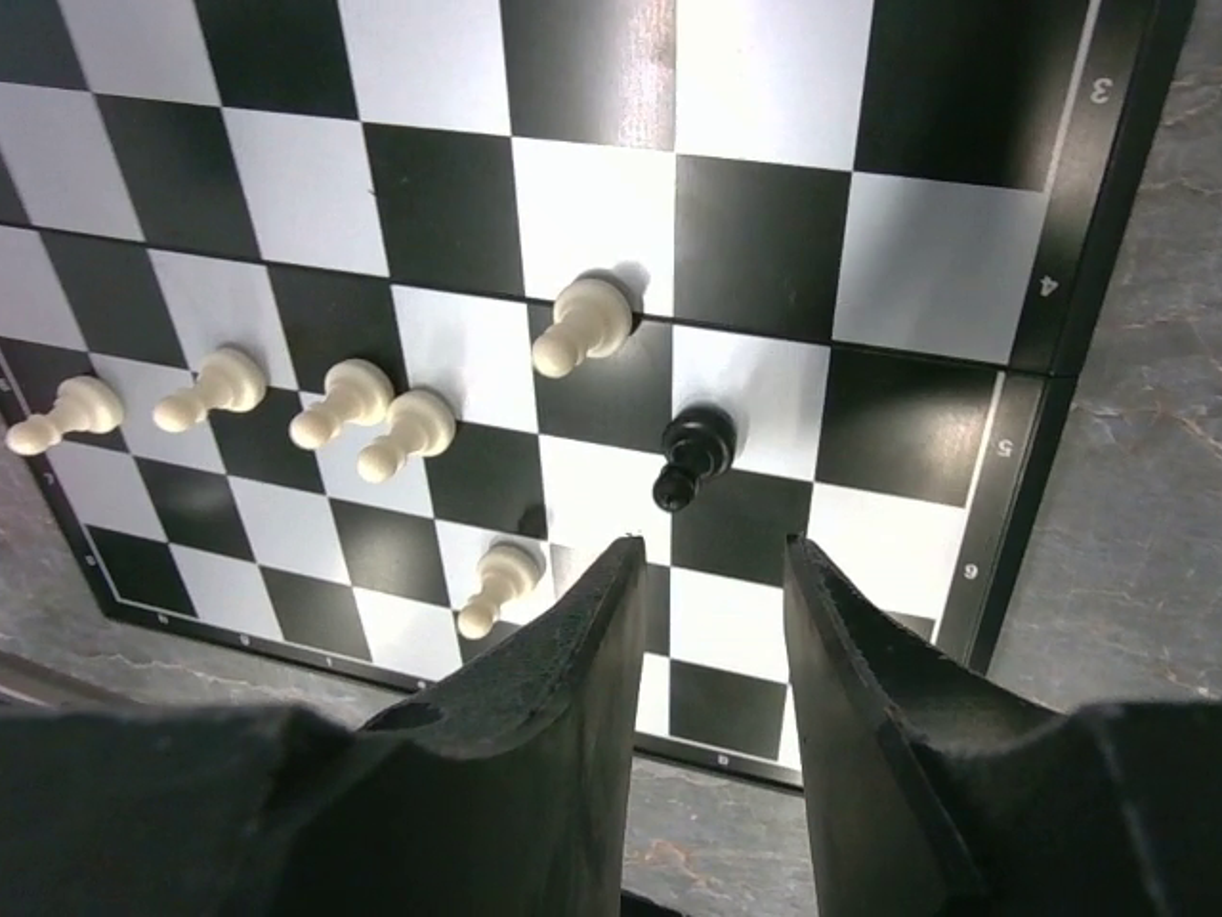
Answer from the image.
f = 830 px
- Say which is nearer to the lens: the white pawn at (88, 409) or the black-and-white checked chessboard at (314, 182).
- the black-and-white checked chessboard
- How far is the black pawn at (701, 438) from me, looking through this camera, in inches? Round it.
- 7 inches
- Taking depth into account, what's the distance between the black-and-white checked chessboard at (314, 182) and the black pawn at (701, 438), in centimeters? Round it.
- 9 centimeters
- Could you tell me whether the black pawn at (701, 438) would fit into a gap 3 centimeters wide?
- yes
